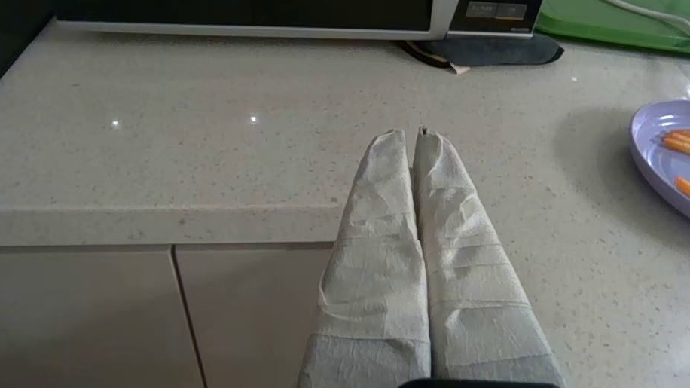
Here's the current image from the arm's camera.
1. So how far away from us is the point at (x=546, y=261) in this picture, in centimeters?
approx. 33.8 centimeters
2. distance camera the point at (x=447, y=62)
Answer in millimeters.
approx. 511 millimeters
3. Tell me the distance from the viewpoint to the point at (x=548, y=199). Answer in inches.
approx. 15.0 inches
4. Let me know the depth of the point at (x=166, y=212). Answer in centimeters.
approx. 34.5 centimeters
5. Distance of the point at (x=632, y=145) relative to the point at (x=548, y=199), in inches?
approx. 4.1 inches
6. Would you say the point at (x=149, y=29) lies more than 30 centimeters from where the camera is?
yes
